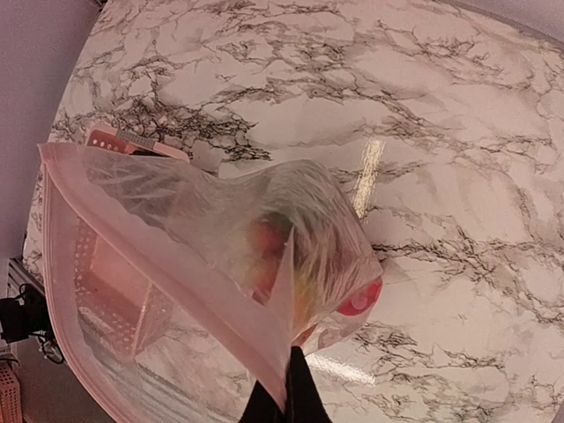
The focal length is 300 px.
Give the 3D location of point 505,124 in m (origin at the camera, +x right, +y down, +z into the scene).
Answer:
(0.308, -0.113, 0.314)

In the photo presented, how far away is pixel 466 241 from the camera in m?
0.323

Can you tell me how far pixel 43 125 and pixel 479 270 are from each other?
91.3 centimetres

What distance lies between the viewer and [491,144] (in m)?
0.320

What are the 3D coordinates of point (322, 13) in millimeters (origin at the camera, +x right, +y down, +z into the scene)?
(74, -298, 395)

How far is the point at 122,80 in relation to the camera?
0.496 metres

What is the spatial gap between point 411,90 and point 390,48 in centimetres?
7.0

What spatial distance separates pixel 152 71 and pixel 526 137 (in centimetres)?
60.0

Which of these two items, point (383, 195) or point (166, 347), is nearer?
point (383, 195)

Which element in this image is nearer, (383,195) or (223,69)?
(383,195)

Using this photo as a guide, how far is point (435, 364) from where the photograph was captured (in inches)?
12.58

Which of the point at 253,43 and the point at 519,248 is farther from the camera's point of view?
the point at 253,43

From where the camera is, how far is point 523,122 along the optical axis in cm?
30.6

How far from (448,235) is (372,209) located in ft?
0.340

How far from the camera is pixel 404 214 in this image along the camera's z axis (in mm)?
348

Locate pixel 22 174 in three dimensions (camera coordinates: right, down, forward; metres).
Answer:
(-0.610, -0.083, 0.557)

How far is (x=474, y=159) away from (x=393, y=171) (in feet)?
0.368

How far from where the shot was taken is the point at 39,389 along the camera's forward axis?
1.760 feet

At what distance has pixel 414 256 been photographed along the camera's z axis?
0.341 meters

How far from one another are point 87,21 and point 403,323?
0.954m

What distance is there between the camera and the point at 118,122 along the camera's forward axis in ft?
1.598
